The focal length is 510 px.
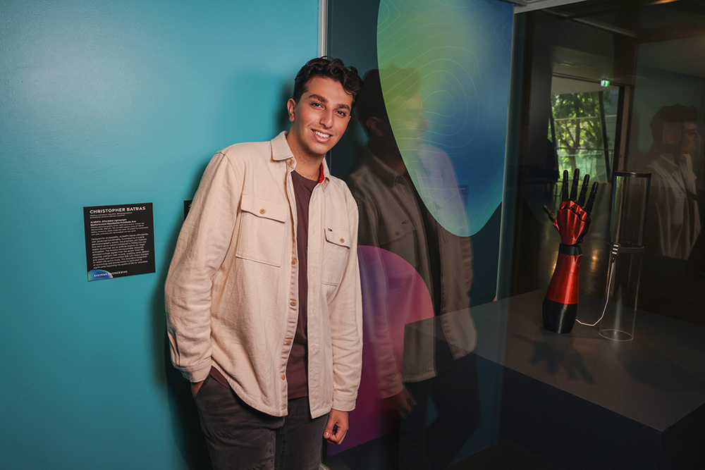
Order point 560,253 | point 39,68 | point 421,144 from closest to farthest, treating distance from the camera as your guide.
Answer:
point 39,68 < point 560,253 < point 421,144

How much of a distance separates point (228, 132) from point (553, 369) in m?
1.41

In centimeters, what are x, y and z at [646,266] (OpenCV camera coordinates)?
(101, 11, 175)

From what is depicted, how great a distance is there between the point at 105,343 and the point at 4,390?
0.31 meters

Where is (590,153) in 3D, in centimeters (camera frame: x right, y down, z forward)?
(87, -30, 187)

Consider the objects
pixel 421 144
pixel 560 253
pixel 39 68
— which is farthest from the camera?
pixel 421 144

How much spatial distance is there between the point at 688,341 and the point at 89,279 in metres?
2.00

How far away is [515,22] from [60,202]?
1.94 m

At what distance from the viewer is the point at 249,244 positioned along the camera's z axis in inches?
63.3

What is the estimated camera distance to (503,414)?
1677 millimetres

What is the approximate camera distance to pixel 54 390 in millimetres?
1679

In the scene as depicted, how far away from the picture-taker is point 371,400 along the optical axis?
229 centimetres

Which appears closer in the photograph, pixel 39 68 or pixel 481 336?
pixel 39 68

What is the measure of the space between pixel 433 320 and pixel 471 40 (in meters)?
1.23

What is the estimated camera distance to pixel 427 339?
2.07 m

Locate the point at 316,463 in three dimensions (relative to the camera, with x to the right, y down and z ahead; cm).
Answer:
(-13, 83, 185)

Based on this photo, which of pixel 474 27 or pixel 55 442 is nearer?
pixel 55 442

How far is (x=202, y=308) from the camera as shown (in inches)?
61.2

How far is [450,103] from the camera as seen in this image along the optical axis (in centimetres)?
223

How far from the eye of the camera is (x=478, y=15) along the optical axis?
222 centimetres

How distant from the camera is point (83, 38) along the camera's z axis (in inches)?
63.0

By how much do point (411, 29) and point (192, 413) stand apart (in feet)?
5.86

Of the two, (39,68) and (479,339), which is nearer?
(39,68)
